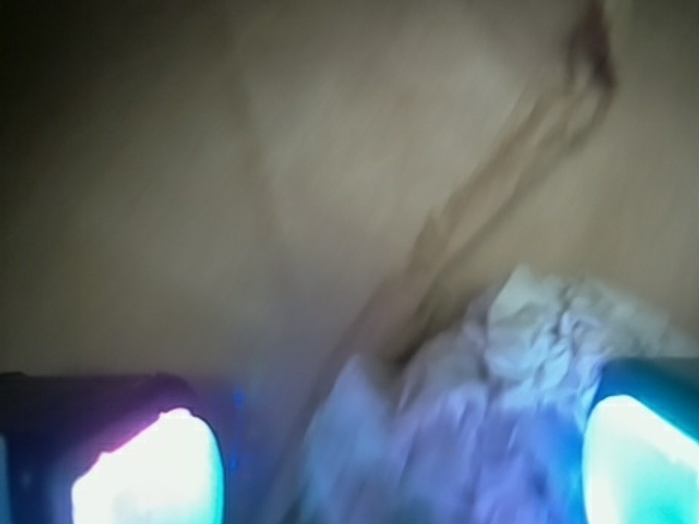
Prompt: Is it more than 4.2cm from the camera to pixel (11, 50)? Yes or no?
Response: Yes

Prompt: Calculate the distance from pixel (544, 429) to pixel (512, 476). Measure in cm. Digits only.
Response: 0.8

Prompt: How far back from the lens is pixel (189, 362)? Measure in cm. Digits only.
Response: 7.7

Prompt: Next, the distance between pixel (415, 247) and pixel (299, 92). Measure in cm. Digits only.
Response: 2.9

Prompt: Need depth of pixel (299, 92) from the camera. Measure in cm. Digits only.
Response: 7.4

Prompt: Depth to pixel (64, 201), please. Measure in cm. Digits only.
Response: 7.8

Prompt: From where this photo was taken, how far away is pixel (415, 247)? Measure in cm. Digits only.
Response: 7.4

